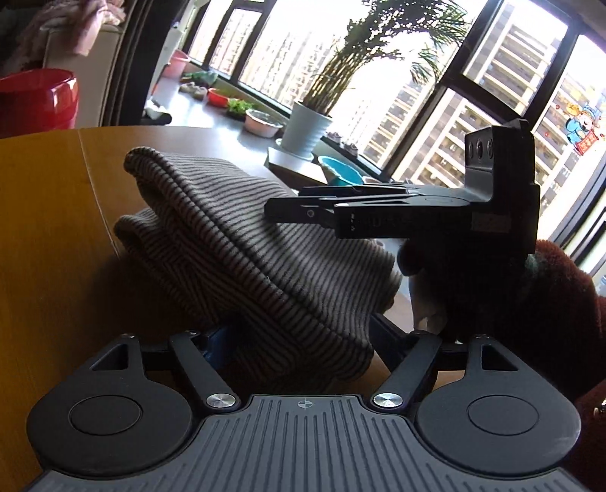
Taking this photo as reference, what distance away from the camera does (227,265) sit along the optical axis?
0.131 metres

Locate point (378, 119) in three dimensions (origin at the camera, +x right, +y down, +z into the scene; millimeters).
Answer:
(570, -987, 1933)

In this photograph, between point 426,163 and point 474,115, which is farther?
point 426,163

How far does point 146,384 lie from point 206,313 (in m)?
0.085

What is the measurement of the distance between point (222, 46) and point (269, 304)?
3.660 m

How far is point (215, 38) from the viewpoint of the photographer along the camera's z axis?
2674 millimetres

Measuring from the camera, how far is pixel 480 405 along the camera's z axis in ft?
0.168

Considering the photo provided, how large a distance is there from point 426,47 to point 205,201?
2.174 meters

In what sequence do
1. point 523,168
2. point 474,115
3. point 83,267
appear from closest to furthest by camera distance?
point 523,168
point 83,267
point 474,115

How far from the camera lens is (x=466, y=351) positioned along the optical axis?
83 millimetres

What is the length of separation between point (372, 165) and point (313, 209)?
6.828 ft

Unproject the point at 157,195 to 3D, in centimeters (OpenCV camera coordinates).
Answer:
(-8.2, -3.0, 14.3)

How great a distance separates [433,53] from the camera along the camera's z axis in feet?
4.903

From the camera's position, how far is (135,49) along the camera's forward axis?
71.6cm

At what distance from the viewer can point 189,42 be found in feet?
9.590

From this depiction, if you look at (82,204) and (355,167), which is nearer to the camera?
(82,204)

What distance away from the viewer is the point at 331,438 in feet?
0.160

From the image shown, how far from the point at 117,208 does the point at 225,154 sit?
21.8 centimetres

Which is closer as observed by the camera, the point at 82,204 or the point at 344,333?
the point at 344,333

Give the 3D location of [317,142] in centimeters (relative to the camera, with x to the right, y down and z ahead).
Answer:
(11.5, -86.2, 215.6)

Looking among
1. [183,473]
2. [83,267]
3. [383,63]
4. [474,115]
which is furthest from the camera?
[383,63]

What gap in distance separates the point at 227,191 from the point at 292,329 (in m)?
0.086

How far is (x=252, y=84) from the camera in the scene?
8.500ft
